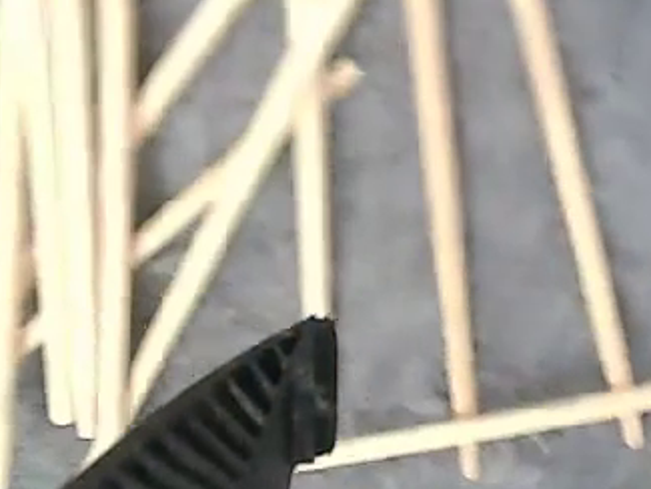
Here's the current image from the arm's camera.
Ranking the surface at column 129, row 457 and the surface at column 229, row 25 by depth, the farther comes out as the surface at column 229, row 25.
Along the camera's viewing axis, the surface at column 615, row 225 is 0.187 metres out.
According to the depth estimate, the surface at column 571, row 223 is 0.185 metres from the camera.
